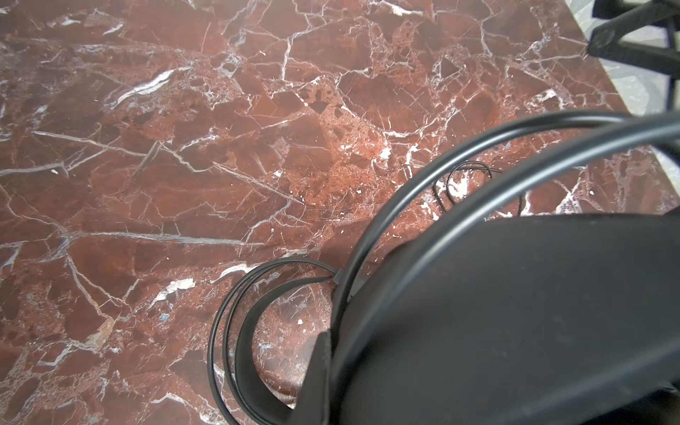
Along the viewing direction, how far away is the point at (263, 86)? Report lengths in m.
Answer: The point at (263, 86) sits about 0.385 m away.
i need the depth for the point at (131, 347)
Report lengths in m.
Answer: Maybe 0.278 m.
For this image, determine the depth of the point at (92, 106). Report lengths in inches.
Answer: 13.2 in or so.
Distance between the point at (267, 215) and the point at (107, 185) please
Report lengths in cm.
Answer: About 21.0 cm apart.
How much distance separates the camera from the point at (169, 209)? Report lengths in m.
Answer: Roughly 0.320 m.
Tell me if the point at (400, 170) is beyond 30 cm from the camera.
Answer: yep
